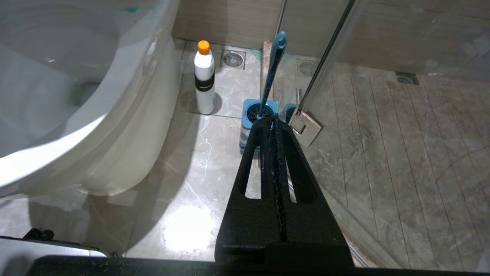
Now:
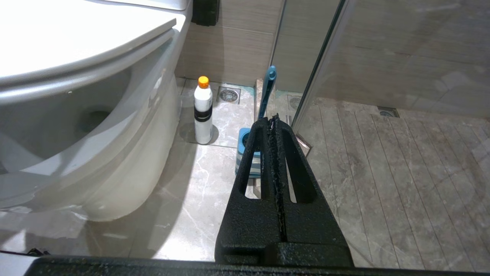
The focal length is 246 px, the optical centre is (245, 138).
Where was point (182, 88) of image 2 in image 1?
[182, 52]
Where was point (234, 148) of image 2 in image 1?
[238, 118]
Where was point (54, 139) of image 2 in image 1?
[43, 114]
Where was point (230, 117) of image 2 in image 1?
[234, 85]
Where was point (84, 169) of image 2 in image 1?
[71, 154]
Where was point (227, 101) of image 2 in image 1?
[232, 66]
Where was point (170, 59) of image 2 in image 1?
[164, 21]
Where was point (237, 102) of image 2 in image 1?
[242, 67]
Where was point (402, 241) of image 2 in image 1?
[410, 218]
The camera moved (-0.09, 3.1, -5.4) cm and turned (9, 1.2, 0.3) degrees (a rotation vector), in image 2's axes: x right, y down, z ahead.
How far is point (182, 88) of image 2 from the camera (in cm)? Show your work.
In image 1: (182, 52)
Lens distortion: small
Corrected for the turn = (182, 52) rotated by (-9, -1.2, -0.3) degrees = (179, 93)
Shift in y = 93 − 88 = 5 px, too small to triangulate
Depth ≈ 109.2 cm
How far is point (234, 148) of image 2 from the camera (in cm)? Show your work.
In image 1: (238, 118)
Lens distortion: small
Corrected for the turn = (238, 118) rotated by (-9, -1.2, -0.3) degrees = (233, 157)
Shift in y = 157 − 148 = 9 px, too small to triangulate
Depth ≈ 95.5 cm
